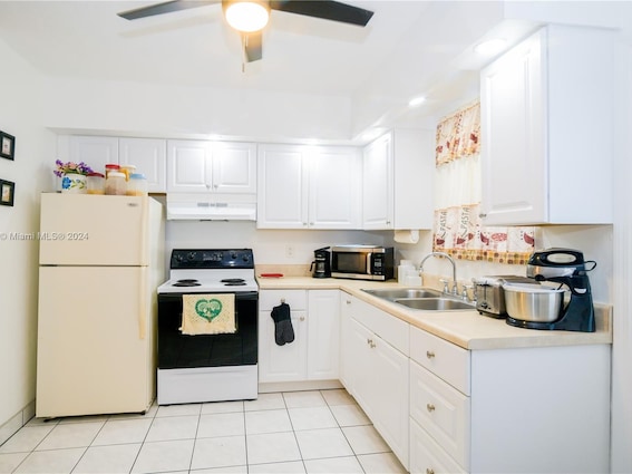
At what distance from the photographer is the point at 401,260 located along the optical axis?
128 inches

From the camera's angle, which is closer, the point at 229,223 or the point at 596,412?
the point at 596,412

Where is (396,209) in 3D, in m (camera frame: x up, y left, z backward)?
(0.21, -0.61, -2.73)

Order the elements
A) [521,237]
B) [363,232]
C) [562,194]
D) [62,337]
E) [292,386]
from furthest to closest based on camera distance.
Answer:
[363,232] > [292,386] > [62,337] > [521,237] > [562,194]

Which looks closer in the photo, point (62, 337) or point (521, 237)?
point (521, 237)

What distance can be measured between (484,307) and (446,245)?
2.95ft

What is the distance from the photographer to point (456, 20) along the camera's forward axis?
1.67 meters

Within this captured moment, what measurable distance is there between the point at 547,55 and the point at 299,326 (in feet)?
7.44

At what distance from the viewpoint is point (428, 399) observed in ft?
5.22

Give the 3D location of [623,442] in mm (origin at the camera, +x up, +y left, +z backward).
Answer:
(-813, -1217, -1458)

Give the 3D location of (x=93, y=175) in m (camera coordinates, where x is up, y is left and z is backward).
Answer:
(0.46, 1.67, -2.59)

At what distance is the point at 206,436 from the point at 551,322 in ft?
6.59

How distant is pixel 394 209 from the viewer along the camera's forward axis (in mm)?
2739

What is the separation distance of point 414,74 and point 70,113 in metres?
2.55

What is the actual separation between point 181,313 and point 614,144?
103 inches

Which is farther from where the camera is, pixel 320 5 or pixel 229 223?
pixel 229 223

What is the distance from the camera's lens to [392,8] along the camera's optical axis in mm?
1912

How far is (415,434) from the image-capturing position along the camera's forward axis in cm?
170

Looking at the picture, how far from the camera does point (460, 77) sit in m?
1.93

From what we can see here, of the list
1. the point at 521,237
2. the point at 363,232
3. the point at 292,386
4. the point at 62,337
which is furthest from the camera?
the point at 363,232

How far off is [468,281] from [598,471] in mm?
1100

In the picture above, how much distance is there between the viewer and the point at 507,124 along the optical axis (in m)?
1.59

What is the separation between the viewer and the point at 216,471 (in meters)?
1.87
